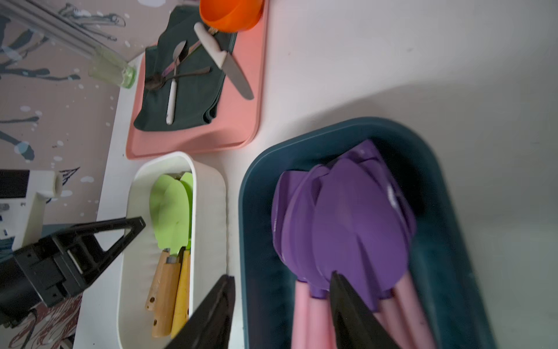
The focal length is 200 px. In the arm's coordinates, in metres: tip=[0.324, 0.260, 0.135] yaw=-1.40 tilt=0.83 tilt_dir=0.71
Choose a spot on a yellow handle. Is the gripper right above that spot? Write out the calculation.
Yellow handle: pixel (181, 296)
Where the gripper would land: (327, 258)
Offset right in the picture: about -0.214 m
Offset up in the picture: about -0.068 m
Picture right, in the arm's axes = (cos(yaw), sin(yaw)) = (cos(-1.40), sin(-1.40)) = (0.170, -0.985)
Picture up, in the arm's axes = (-sin(yaw), cos(yaw)) = (0.985, 0.170)
Move = offset right * picture right + offset up * picture up = -0.214 * (0.170, -0.985) + (-0.068) * (0.985, 0.170) = (-0.103, 0.199) m
Target = tip + move = (0.324, 0.260) + (-0.103, 0.199) = (0.221, 0.459) m
Length of the move = sqrt((-0.103)^2 + 0.199^2) = 0.224 m
Lined up (within 0.02 m)? 0.224 >= 0.02, so no
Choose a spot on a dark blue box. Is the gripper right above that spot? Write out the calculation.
Dark blue box: pixel (256, 211)
Where the gripper would land: (327, 258)
Offset right in the picture: about -0.079 m
Offset up in the picture: about 0.037 m
Picture right, in the arm's axes = (cos(yaw), sin(yaw)) = (cos(-1.40), sin(-1.40)) = (0.170, -0.985)
Picture up, in the arm's axes = (-sin(yaw), cos(yaw)) = (0.985, 0.170)
Move = offset right * picture right + offset up * picture up = -0.079 * (0.170, -0.985) + 0.037 * (0.985, 0.170) = (0.023, 0.084) m
Target = tip + move = (0.324, 0.260) + (0.023, 0.084) = (0.347, 0.344) m
Length of the move = sqrt(0.023^2 + 0.084^2) = 0.087 m
Lined up (within 0.02 m)? 0.087 >= 0.02, so no
